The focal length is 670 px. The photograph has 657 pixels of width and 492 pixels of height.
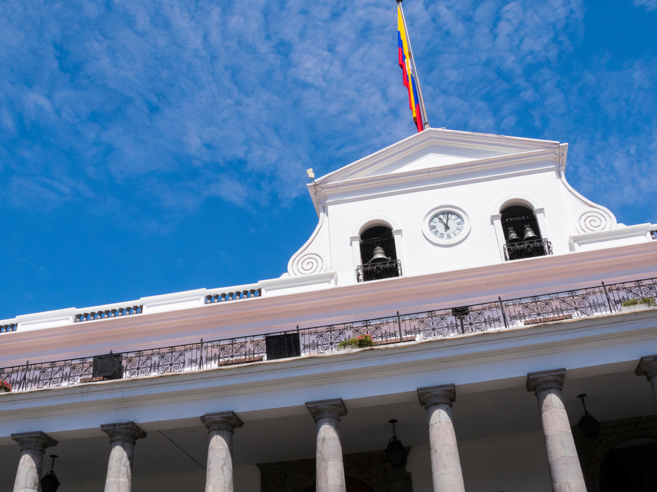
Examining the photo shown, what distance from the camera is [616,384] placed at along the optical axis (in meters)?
15.4

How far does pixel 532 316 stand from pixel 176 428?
9045mm

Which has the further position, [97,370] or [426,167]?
[426,167]

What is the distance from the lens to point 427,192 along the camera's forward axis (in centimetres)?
2121

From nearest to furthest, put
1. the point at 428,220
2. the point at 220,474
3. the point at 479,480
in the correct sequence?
the point at 220,474, the point at 479,480, the point at 428,220

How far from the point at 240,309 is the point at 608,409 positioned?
10244mm

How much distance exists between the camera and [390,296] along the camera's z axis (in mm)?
18824

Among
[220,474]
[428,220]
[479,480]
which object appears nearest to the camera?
[220,474]

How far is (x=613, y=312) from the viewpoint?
14.1 m

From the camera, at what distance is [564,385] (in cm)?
1510

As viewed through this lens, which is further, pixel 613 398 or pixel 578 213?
pixel 578 213

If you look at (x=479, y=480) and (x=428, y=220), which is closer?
(x=479, y=480)

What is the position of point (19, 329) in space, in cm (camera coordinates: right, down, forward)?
(-953, 257, 2083)

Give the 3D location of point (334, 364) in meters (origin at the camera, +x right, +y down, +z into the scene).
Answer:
(0.12, 2.61, 14.68)

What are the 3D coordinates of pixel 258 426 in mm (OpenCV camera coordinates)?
(-1704, 4398, 16271)

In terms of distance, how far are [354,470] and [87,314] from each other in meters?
9.48

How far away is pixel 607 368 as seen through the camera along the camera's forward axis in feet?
46.0

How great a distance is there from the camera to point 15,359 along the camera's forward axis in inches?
791

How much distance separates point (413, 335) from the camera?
54.7ft

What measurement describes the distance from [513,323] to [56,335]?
13.2 m

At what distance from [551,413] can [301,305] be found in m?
8.01

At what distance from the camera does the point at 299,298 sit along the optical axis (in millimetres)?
19122

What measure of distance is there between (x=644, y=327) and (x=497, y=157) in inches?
331
